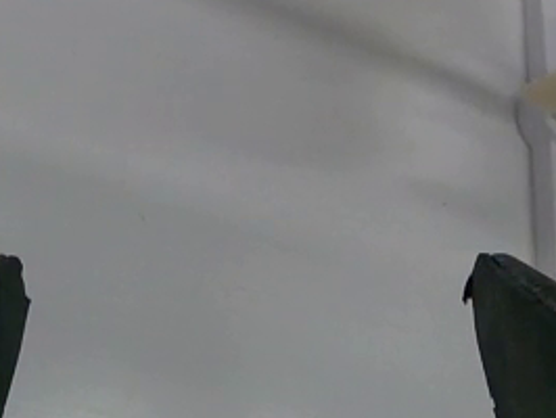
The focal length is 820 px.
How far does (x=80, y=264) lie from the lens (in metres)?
0.41

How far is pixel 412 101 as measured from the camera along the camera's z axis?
58.5 centimetres

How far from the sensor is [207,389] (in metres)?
0.43

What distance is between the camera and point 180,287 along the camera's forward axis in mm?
441

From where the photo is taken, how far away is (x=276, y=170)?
1.642 feet

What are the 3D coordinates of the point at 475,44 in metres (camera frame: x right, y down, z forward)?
(0.157, -0.131, 0.645)

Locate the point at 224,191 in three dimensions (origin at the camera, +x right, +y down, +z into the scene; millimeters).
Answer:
(-31, -11, 475)

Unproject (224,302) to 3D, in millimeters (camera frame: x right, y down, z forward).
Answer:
(-29, 51, 452)

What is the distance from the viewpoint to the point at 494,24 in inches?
26.30

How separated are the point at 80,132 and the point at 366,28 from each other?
0.24 metres

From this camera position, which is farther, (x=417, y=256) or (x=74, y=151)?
(x=417, y=256)

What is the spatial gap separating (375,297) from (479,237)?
0.365ft

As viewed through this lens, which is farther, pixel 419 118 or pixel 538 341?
pixel 419 118

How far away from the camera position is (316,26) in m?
0.56

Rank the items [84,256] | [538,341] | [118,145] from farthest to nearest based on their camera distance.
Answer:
1. [118,145]
2. [84,256]
3. [538,341]

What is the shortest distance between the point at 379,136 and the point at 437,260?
9.2 cm

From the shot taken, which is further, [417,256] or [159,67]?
[417,256]

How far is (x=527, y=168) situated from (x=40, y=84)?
0.38 meters

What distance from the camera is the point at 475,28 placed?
65.2 cm

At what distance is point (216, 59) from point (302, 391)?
0.20m

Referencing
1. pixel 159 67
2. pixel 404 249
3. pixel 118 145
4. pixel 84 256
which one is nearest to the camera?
pixel 84 256

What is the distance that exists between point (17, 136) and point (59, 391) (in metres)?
0.13

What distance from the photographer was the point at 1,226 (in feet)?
1.31
